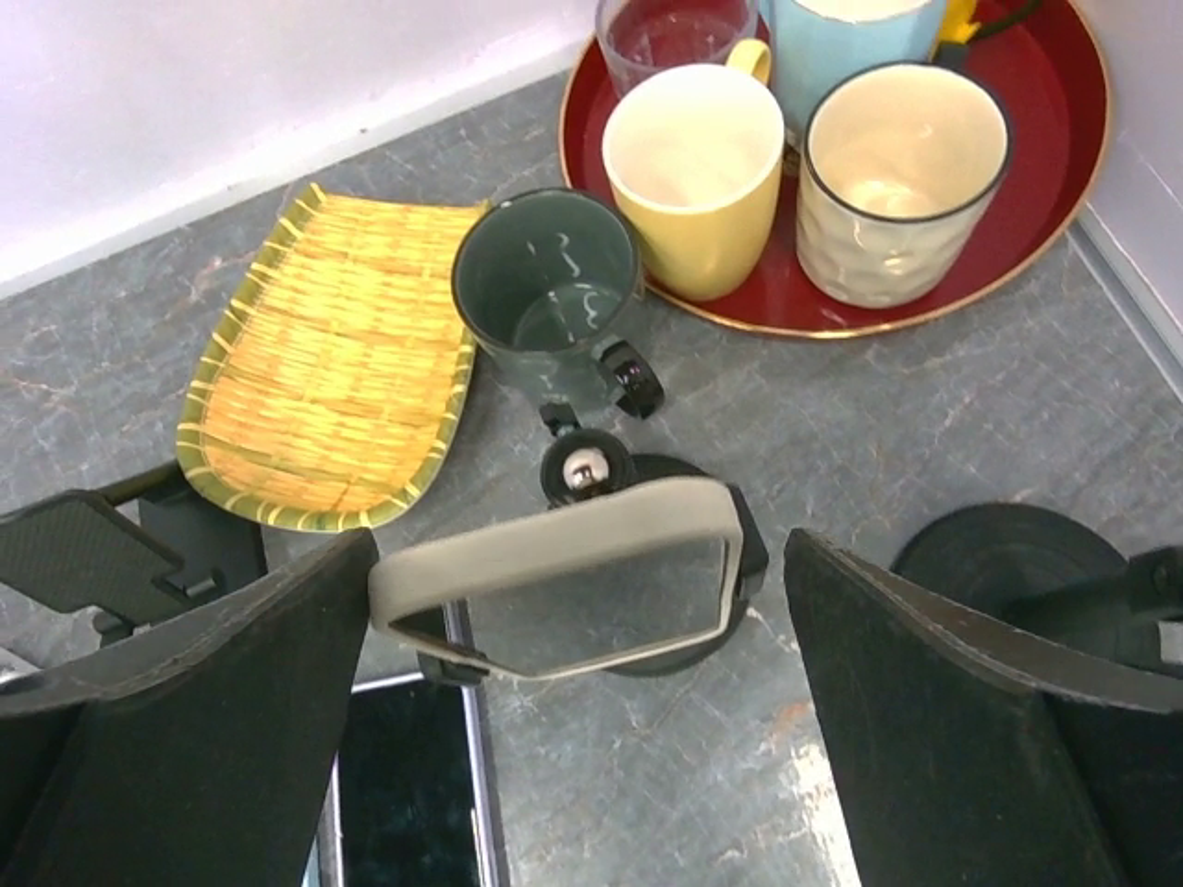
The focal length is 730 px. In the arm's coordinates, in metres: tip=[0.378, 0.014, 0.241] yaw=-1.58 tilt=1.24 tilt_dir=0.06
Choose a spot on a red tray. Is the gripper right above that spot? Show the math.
Red tray: pixel (1058, 130)
Where the gripper would land: (579, 545)
Gap right in the picture ≈ 0.229 m
Gap up in the picture ≈ 0.272 m
Picture right, in the arm's axes = (cos(yaw), sin(yaw)) = (cos(-1.58), sin(-1.58)) = (-0.009, -1.000)
Picture up, in the arm's axes = (-sin(yaw), cos(yaw)) = (1.000, -0.009)
Move = gap right × picture right + gap up × picture up = 0.229 × (-0.009, -1.000) + 0.272 × (1.000, -0.009) = (0.270, -0.231) m
New position = tip + move = (0.378, 0.014) + (0.270, -0.231) = (0.648, -0.217) m
Length of the move = √(0.270² + (-0.231)²) = 0.355 m
Lined up (within 0.02 m)? 0.355 ≥ 0.02, so no
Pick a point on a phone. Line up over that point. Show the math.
Phone: pixel (411, 786)
Where the gripper would land: (579, 545)
Gap right in the picture ≈ -0.128 m
Gap up in the picture ≈ -0.063 m
Picture right, in the arm's axes = (cos(yaw), sin(yaw)) = (cos(-1.58), sin(-1.58)) = (-0.009, -1.000)
Picture up, in the arm's axes = (-sin(yaw), cos(yaw)) = (1.000, -0.009)
Move = gap right × picture right + gap up × picture up = -0.128 × (-0.009, -1.000) + (-0.063) × (1.000, -0.009) = (-0.062, 0.129) m
New position = tip + move = (0.378, 0.014) + (-0.062, 0.129) = (0.316, 0.143) m
Length of the move = √((-0.062)² + 0.129²) = 0.143 m
Lined up before moving (within 0.02 m)? 0.143 ≥ 0.02, so no
